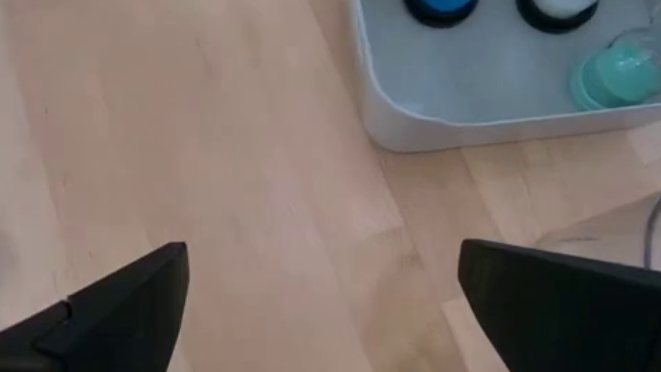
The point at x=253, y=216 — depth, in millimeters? roughly 261 millimeters
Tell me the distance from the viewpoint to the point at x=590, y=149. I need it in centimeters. roughly 28.0 centimeters
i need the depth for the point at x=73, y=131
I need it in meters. roughly 0.265 meters
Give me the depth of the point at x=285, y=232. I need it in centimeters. roughly 26.0 centimeters
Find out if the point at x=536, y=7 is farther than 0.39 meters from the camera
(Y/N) N
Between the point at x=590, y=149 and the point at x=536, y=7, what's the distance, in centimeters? roughly 8.9 centimeters
